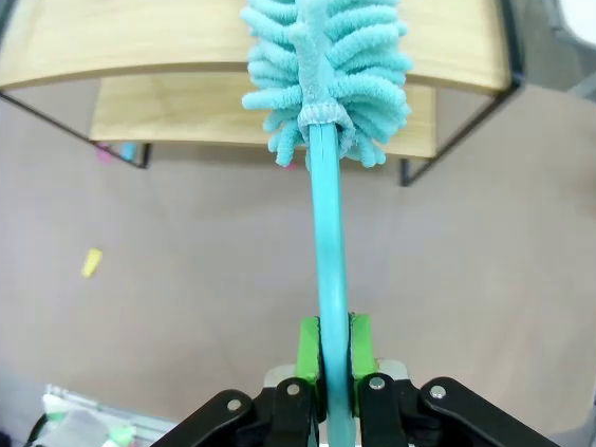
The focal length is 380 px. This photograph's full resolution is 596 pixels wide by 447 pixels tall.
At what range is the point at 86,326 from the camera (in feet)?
1.828

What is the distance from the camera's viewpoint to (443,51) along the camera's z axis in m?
0.205

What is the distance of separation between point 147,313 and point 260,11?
0.517 meters

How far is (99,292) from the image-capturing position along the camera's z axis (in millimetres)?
560

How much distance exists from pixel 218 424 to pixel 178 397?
1.724ft

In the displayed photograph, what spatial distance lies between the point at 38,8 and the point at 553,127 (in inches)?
28.30

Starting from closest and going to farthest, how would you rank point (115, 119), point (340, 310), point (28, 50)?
1. point (340, 310)
2. point (28, 50)
3. point (115, 119)

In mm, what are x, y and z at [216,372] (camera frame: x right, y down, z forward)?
(-124, 223, 540)

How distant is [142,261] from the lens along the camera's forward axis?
559 millimetres

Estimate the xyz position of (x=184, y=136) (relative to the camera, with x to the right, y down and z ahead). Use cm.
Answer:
(-12.4, -9.5, 40.1)

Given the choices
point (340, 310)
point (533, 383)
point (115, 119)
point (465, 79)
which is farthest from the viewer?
point (533, 383)

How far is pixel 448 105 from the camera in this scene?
0.550 m

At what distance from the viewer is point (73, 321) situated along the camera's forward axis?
559 mm

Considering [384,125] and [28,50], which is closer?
[384,125]

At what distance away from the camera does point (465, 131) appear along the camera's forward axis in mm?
281

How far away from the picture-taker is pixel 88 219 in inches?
22.46

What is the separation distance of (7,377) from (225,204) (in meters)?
1.832

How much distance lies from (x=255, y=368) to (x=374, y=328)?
0.185 m

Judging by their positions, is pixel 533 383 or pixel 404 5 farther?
pixel 533 383

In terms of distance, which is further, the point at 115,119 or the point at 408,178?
the point at 408,178

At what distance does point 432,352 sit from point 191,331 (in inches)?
14.20

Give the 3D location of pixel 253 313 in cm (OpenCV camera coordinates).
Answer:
(-6.5, 13.0, 54.3)

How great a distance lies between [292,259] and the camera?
54.6cm
